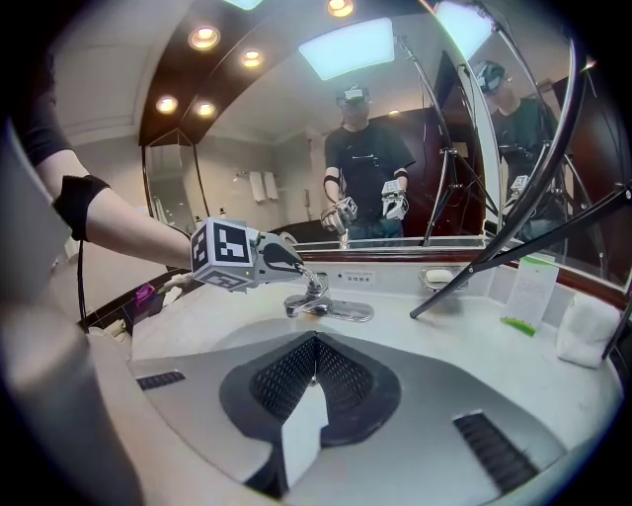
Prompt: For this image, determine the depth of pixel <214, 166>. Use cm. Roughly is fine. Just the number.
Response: 120

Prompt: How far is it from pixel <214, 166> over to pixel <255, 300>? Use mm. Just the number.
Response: 1524

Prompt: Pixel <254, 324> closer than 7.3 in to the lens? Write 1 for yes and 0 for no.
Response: 0

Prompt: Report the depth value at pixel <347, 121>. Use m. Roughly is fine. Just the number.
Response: 0.72

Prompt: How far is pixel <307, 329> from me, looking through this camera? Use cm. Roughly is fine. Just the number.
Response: 34

